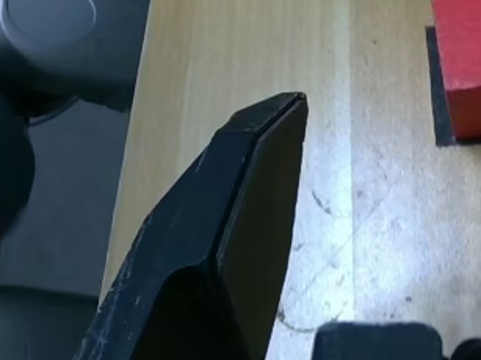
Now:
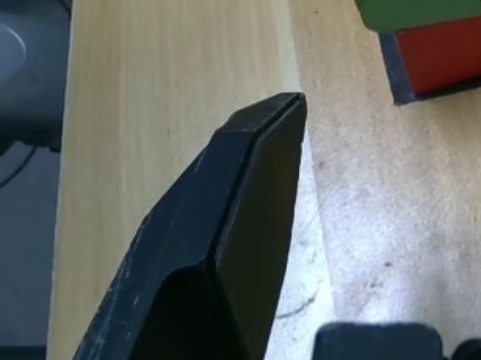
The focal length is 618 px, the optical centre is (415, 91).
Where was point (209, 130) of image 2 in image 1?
hidden
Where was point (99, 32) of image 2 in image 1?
[172, 29]
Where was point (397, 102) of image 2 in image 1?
[438, 143]
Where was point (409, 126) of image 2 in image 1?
[446, 168]
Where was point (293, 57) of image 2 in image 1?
[347, 82]
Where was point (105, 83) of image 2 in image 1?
[173, 80]
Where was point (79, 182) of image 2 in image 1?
[139, 171]
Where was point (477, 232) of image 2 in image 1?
out of view
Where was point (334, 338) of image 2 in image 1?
on the gripper
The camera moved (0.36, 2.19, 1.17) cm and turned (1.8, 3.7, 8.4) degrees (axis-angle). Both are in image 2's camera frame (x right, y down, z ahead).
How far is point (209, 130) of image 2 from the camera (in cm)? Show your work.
In image 1: hidden, so can't triangulate
Depth by eye ≈ 21.6 cm
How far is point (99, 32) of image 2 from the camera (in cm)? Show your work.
In image 1: (172, 29)
Lens distortion: small
Without the rotation = (172, 29) rotated by (-1.8, -3.7, -8.4) degrees = (120, 87)
Shift in y = 87 − 32 = 55 px
Pixels from centre = 87 − 91 = -4 px
Depth = (focal length × move down − pixels from centre × move ahead) / shift = (618 × 2.19 − (-4) × 1.17) / 55 = (1353.42 − (-4.68)) / 55 = 1358.1 / 55 = 24.7 cm
